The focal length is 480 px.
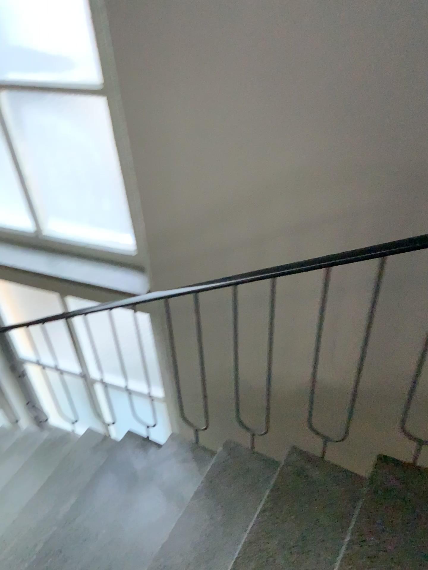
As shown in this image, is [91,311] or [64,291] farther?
[64,291]

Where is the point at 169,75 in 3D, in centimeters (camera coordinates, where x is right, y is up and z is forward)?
(-15, 68, 160)

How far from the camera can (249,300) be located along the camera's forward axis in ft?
6.89

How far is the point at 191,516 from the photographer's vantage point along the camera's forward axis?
183cm

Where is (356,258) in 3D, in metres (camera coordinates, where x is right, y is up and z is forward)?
(0.38, 0.06, 1.27)

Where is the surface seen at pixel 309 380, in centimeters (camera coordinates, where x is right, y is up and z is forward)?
(46, -48, 226)

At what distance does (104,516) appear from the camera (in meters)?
2.14

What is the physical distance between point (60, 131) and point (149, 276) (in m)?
0.79

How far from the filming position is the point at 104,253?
2580 millimetres

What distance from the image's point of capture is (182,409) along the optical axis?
2.69 meters

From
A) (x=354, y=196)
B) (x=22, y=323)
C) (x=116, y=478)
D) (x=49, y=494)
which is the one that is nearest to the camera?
(x=354, y=196)

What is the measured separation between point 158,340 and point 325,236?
1.18m

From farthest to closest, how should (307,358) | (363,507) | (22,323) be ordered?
(22,323)
(307,358)
(363,507)

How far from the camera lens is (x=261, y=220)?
1.81m

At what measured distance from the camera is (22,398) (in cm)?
380

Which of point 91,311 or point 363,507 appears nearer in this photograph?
point 363,507

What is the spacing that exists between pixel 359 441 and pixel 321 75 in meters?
1.75

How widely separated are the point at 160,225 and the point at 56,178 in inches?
30.0

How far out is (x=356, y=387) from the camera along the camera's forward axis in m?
2.16

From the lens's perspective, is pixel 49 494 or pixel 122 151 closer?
pixel 122 151

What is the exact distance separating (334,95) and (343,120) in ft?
0.26

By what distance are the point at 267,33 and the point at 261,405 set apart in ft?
5.80

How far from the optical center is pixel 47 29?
1.94 m
